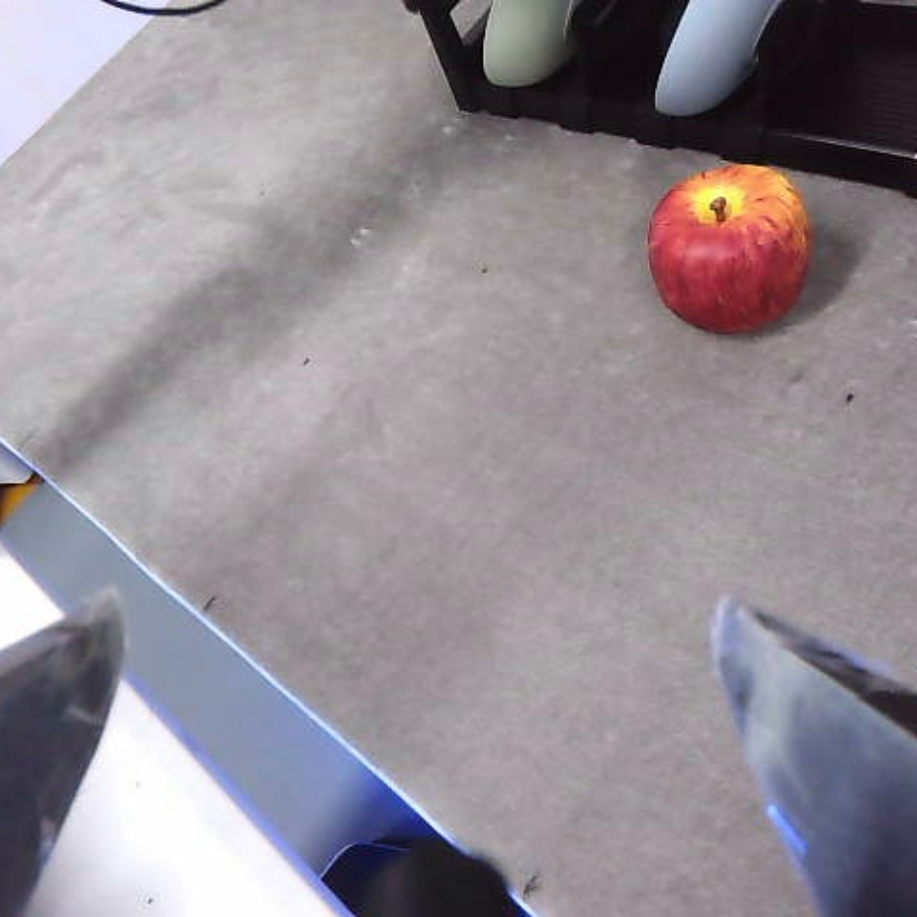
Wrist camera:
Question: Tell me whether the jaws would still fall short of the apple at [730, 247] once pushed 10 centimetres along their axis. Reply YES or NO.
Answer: YES

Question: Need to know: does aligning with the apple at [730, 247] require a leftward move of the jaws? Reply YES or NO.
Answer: NO

